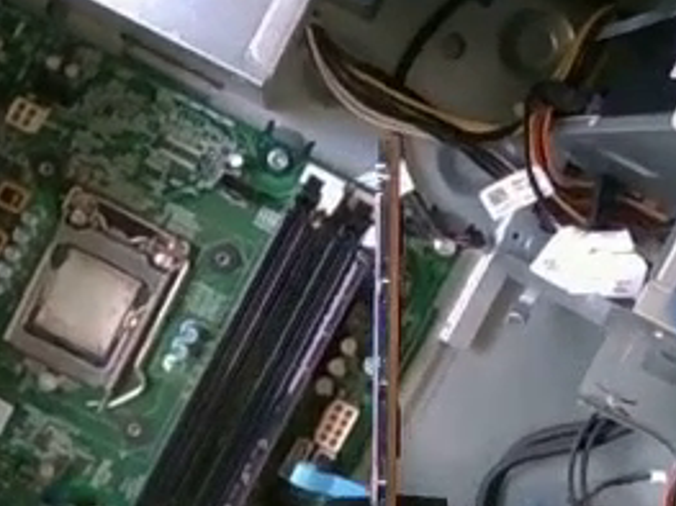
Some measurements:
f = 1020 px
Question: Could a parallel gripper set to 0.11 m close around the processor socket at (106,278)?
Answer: yep

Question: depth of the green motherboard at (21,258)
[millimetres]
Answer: 387 mm

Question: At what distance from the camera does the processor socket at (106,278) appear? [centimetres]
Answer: 38.5 cm

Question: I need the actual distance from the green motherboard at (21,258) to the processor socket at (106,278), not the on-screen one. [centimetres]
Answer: 3.4 cm

